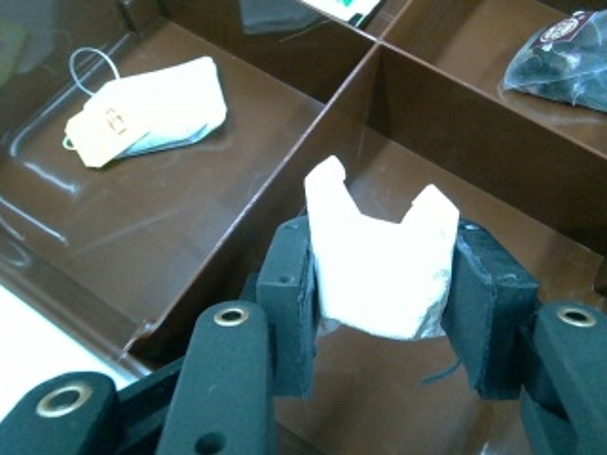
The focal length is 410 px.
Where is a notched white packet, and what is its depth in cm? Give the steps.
Position in the image: (152, 112)
Edges: (68, 128), (221, 90)
Apparent size = sqrt((221 - 68)^2 + (128 - 90)^2) = 158 px
True size: about 6.5 cm
Distance = focal length * true size / apparent size = 410 * 6.5 / 158 = 16.9 cm
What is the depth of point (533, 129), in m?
0.138
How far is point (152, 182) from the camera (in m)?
0.170
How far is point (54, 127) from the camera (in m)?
0.176
